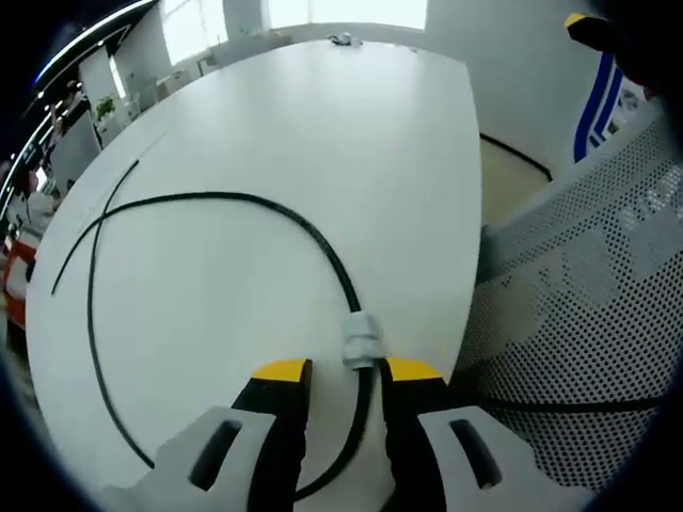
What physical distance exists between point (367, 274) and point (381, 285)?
1.2 centimetres

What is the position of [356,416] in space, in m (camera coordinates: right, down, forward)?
(0.008, 0.092, 0.107)

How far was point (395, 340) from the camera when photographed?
0.13 meters

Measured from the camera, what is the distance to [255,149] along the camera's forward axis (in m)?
0.23

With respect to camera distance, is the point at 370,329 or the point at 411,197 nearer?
the point at 370,329

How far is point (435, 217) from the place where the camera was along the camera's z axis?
18.0cm

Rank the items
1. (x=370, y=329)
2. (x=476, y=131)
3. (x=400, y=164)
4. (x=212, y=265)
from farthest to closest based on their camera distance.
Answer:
(x=476, y=131), (x=400, y=164), (x=212, y=265), (x=370, y=329)

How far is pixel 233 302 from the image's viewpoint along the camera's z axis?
0.469 ft

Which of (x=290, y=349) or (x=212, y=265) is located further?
(x=212, y=265)

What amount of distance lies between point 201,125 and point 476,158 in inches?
17.59

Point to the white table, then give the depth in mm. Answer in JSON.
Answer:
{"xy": [321, 96], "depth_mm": 319}

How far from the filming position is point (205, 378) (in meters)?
0.12

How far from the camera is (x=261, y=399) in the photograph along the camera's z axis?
68 mm

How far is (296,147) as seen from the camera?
0.760 feet

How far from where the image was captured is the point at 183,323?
13.3 centimetres

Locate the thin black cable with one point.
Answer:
(215, 194)

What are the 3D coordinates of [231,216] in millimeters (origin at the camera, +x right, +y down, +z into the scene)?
(-100, -37, 182)

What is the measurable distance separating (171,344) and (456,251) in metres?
0.23

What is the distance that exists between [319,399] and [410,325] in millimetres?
73
